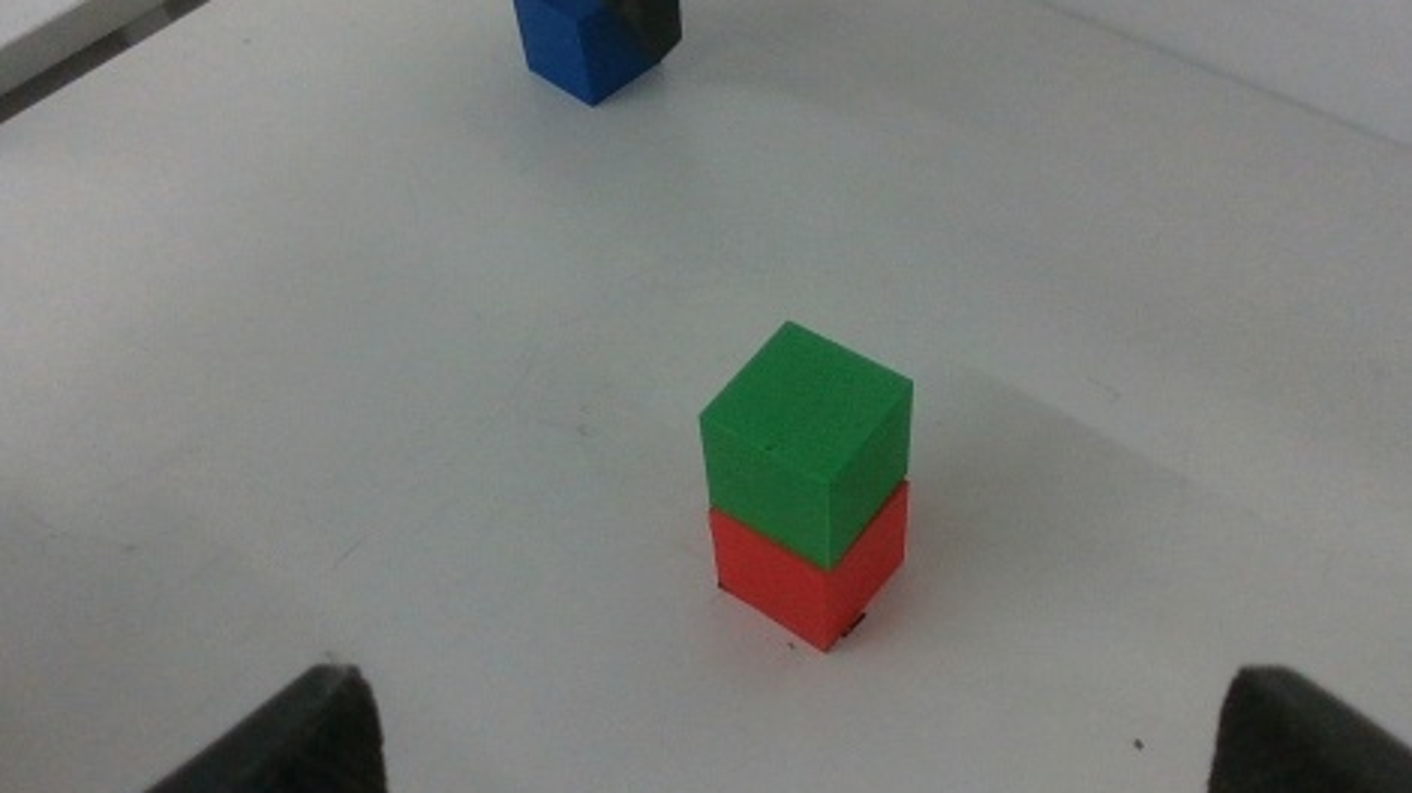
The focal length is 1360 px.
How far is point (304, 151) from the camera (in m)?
0.67
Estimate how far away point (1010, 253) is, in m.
0.60
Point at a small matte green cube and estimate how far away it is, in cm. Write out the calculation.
Location: (803, 425)
Endpoints: (755, 530), (855, 352)
Size in the image = √((855 − 755)² + (530 − 352)²) = 204 px
Real size ≈ 6.8 cm
Distance from the camera = focal length × real size / size in the image = 1360 × 6.8 / 204 = 45.3 cm
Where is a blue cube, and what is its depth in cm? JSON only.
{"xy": [578, 37], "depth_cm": 64.4}
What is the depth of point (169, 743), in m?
0.48
